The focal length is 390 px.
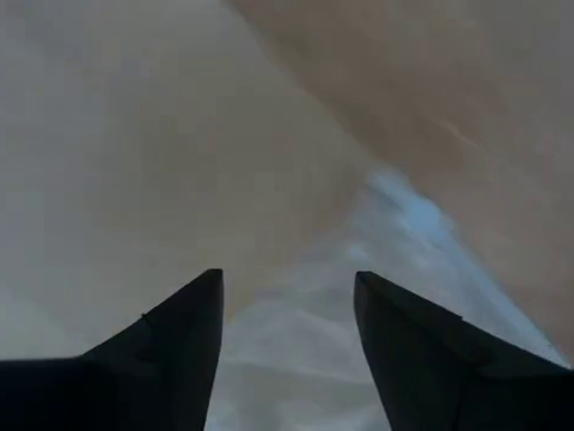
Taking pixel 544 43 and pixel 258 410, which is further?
pixel 258 410

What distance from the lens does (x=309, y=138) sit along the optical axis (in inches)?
4.46

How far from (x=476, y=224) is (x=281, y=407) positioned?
0.11m

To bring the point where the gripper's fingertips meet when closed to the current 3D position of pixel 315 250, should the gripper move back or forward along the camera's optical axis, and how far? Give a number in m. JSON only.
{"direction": "forward", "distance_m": 0.021}

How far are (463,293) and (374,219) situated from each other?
1.62 inches

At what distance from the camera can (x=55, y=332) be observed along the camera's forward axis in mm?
152

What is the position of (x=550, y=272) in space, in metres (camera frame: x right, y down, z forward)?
(0.086, 0.019, 0.132)

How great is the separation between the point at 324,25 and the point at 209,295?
7.3 cm

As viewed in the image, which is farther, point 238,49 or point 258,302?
point 258,302

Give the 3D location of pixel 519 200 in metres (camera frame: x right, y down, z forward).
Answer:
(0.069, -0.004, 0.121)

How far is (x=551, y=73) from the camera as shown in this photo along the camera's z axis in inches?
4.13

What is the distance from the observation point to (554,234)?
0.13 metres

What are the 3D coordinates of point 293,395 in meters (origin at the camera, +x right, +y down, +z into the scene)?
(0.002, 0.075, 0.162)

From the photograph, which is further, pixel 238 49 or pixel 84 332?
pixel 84 332

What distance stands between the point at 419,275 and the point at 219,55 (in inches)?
3.65

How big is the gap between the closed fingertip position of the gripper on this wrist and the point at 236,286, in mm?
36

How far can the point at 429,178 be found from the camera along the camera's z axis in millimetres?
118

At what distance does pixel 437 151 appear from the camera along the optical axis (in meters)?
0.12

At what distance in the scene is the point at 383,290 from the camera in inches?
3.74

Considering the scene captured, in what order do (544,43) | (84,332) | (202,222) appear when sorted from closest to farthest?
(544,43)
(202,222)
(84,332)

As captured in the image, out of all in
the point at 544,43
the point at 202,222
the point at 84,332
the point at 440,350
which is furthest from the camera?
the point at 84,332

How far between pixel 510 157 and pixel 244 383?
127mm

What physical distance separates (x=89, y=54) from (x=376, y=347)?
11.0 centimetres

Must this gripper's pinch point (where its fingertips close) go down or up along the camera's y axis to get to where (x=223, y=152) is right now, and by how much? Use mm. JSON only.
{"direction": "up", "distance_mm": 38}

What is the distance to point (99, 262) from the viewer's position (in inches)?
5.33

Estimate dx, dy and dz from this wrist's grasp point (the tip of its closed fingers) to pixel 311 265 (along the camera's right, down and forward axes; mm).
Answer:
(6, -2, 23)

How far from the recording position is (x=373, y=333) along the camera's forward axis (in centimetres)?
10.0
